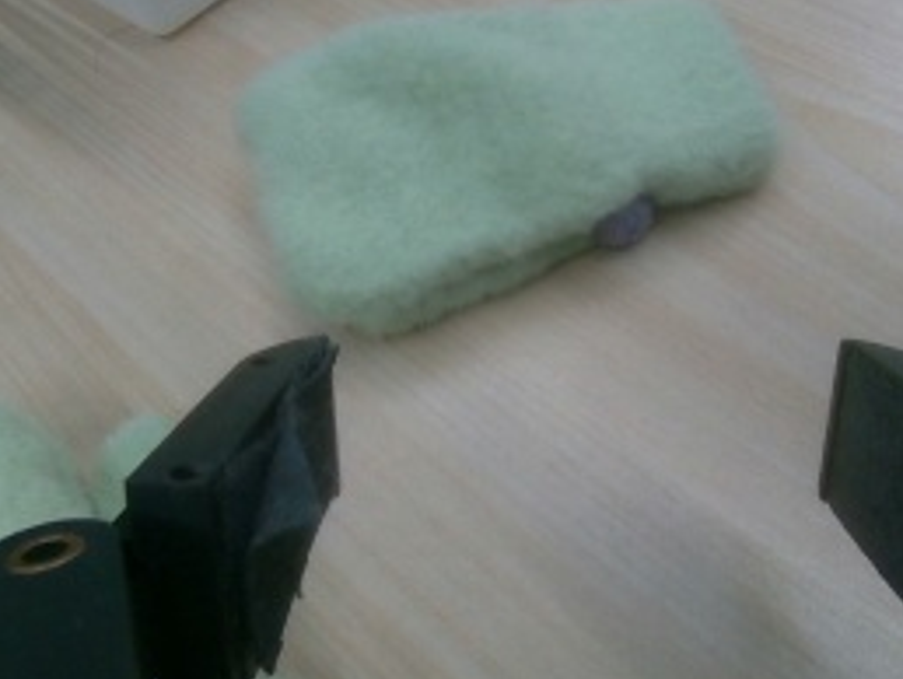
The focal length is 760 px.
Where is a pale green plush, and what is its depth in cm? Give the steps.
Pixel: (456, 131)
Opposite edges: (264, 227), (729, 35)
Size in the image = √((729 − 264)² + (227 − 35)²) = 503 px
True size ≈ 11.4 cm
Depth = focal length × true size / size in the image = 760 × 11.4 / 503 = 17.2 cm
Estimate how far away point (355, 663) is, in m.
0.128
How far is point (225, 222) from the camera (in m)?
0.182
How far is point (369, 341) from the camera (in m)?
0.160
